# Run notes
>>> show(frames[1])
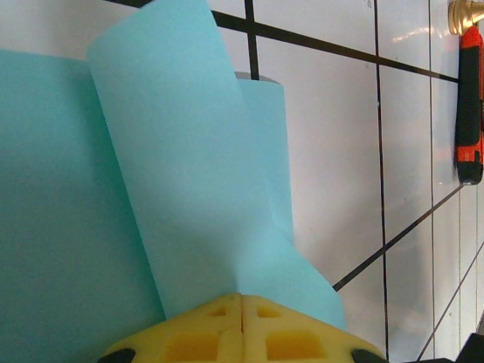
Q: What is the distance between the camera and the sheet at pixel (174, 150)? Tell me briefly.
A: Maybe 2.9 inches.
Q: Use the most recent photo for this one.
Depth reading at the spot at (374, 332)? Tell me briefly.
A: 7.2 inches, roughly.
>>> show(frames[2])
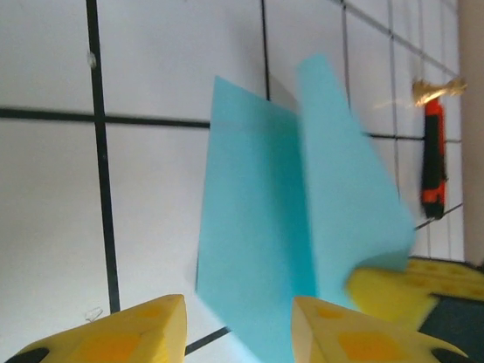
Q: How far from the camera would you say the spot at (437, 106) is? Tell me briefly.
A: Estimated at 16.3 inches.
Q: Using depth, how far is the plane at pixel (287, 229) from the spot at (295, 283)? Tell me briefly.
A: 1.4 inches or so.
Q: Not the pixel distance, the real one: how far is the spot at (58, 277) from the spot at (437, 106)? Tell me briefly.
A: Just about 17.2 inches.
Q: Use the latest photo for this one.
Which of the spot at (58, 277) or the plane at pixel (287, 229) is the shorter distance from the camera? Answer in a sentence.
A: I'd say the spot at (58, 277).
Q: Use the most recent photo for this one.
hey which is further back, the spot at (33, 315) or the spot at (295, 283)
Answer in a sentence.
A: The spot at (295, 283) is deeper.
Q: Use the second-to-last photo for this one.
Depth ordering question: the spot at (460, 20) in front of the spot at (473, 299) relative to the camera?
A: Yep.
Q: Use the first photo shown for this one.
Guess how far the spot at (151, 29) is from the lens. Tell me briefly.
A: Looks like 2.8 inches.
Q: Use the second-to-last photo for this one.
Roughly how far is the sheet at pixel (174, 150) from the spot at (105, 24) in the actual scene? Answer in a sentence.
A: I'd say 1.2 inches.
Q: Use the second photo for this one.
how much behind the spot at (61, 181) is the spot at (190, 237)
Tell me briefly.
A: 1.6 inches behind.
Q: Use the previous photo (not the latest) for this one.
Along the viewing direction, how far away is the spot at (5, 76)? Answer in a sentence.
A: Its depth is about 2.3 inches.
